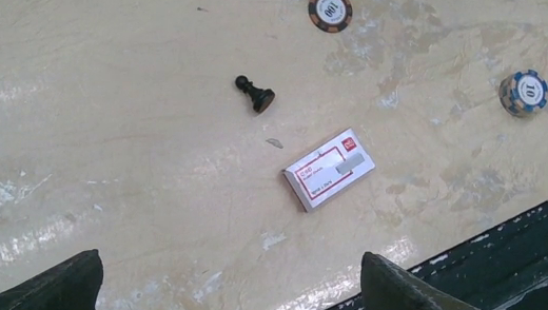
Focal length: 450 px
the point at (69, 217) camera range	0.324 meters
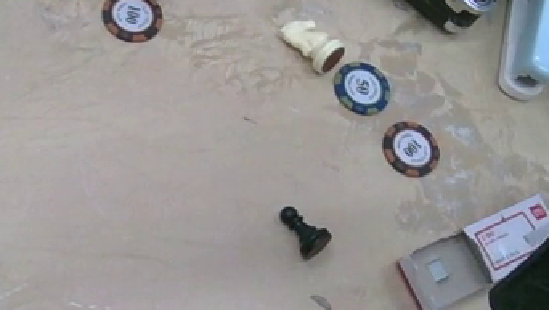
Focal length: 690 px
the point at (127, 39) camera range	0.449 meters
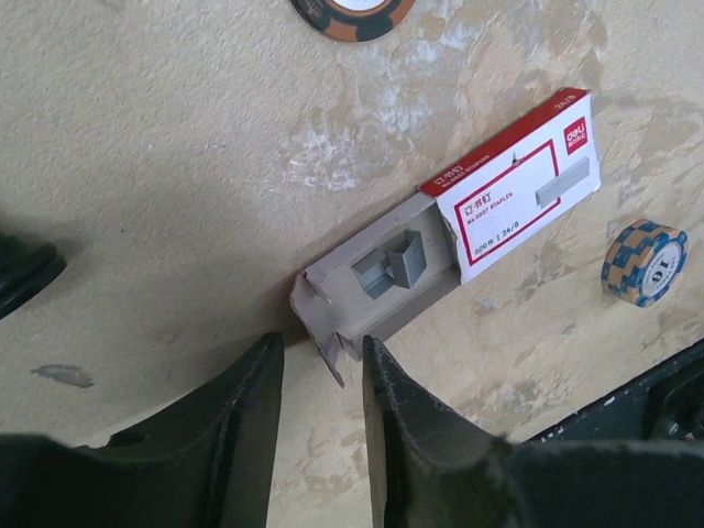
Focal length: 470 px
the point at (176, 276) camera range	0.125 meters
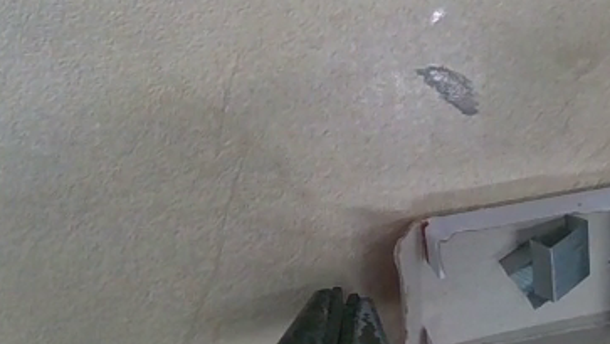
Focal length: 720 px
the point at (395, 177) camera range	0.145 meters
